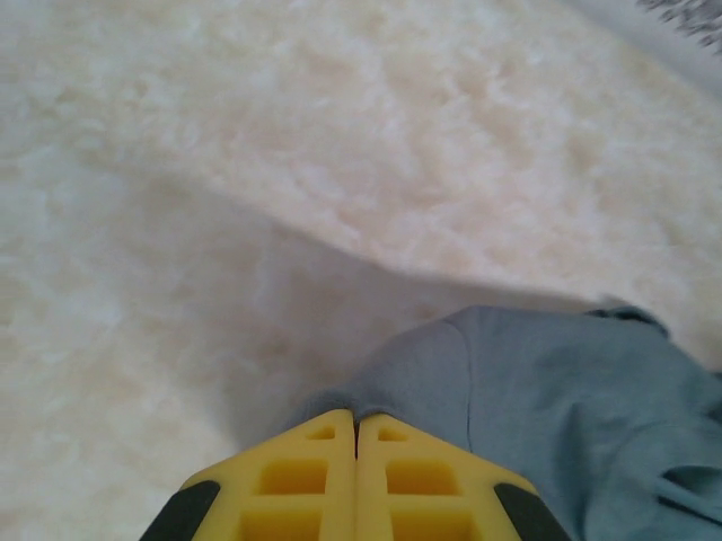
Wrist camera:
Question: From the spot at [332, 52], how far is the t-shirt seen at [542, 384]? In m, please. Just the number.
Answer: 0.318

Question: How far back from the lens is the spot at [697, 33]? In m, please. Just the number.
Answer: 0.517

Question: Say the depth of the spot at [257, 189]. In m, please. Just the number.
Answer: 0.322

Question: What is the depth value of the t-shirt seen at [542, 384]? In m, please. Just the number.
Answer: 0.297

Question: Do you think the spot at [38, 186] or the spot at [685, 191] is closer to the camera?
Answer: spot at [38, 186]

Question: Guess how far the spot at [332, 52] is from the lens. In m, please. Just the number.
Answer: 0.386

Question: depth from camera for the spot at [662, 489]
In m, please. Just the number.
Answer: 0.275

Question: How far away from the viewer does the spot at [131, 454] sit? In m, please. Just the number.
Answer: 0.246

